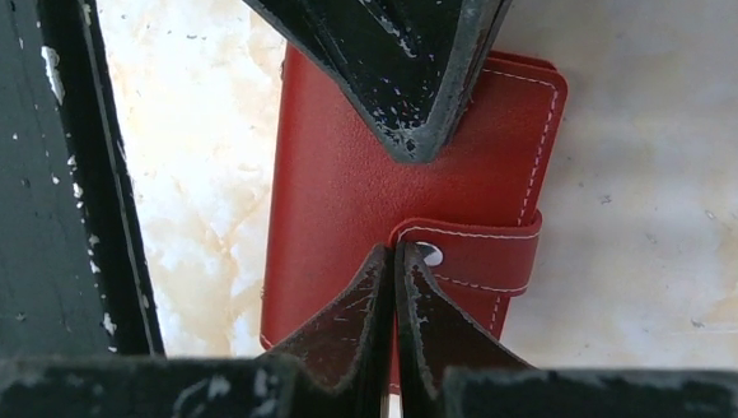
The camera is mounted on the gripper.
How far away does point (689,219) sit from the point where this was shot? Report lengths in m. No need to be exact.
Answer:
Around 0.15 m.
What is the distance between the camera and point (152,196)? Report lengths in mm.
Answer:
Around 194 mm.
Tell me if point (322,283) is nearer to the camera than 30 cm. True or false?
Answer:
True.
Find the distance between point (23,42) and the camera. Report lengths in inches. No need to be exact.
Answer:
Around 7 in.
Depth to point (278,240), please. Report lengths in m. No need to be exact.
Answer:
Around 0.17 m.
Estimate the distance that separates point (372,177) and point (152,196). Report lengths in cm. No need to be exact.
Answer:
Around 9 cm.
